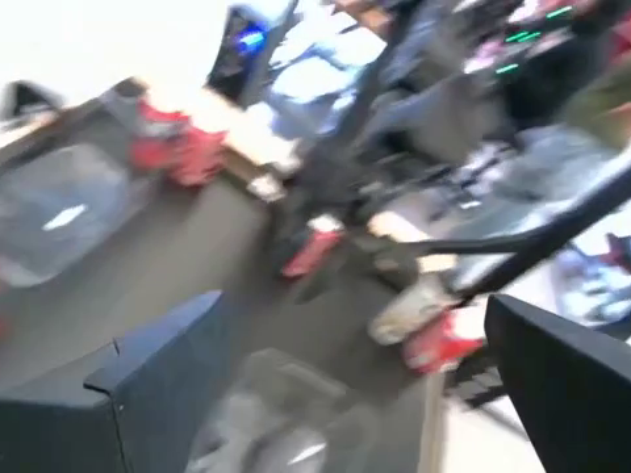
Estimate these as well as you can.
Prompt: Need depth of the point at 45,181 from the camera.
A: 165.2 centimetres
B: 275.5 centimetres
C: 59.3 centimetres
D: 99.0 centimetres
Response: C

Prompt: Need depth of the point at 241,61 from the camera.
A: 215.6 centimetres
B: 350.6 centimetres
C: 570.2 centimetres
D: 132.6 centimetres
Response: A

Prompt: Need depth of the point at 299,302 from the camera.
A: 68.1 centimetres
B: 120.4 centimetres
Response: A

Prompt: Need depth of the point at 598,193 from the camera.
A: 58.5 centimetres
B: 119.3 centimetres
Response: A

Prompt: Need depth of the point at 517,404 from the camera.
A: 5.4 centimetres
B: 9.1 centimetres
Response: B

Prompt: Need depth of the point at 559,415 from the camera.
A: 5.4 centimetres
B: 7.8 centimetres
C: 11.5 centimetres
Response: B

